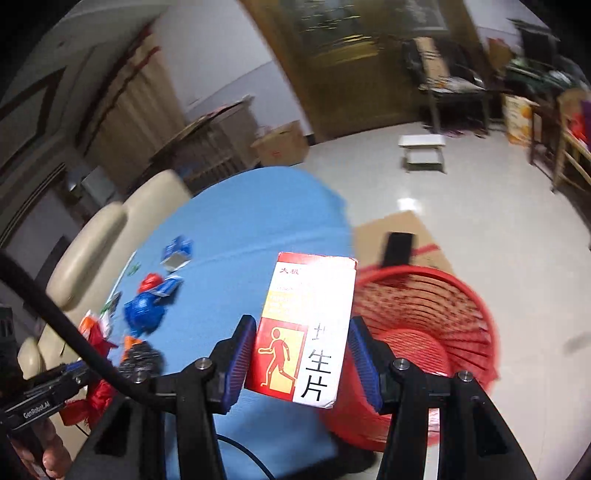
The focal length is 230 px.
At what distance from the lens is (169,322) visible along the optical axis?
0.340 m

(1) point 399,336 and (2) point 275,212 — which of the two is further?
(2) point 275,212

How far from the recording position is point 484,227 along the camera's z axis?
0.810 m

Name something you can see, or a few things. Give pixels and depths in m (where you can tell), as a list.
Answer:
- beige sofa (107, 236): 0.657 m
- red mesh basket (425, 325)
- small white stool (423, 148): 1.134 m

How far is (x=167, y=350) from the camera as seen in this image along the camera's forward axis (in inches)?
11.67

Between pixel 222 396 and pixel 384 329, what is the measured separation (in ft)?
1.073

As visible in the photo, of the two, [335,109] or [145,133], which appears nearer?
[335,109]

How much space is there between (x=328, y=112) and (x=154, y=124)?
2.322m

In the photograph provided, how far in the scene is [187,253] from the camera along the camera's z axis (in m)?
0.466

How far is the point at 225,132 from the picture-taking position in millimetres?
1745

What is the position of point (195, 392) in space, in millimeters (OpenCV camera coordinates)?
(-36, 46, 63)

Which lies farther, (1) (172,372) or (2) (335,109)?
(2) (335,109)

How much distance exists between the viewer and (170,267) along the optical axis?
0.453m

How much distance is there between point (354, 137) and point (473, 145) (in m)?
1.229

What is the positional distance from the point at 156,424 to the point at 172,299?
1.251 ft

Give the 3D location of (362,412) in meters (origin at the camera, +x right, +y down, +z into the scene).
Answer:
(0.074, 0.177, 0.213)

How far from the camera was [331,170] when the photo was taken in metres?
1.757

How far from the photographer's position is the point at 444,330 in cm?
27.8
